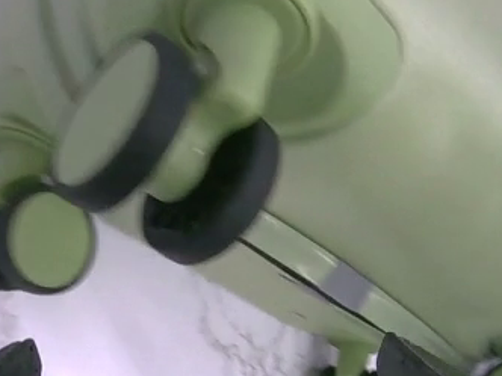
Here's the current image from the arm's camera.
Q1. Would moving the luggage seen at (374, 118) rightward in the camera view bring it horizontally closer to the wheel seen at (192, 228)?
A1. no

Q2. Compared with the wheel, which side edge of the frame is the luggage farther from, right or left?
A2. left

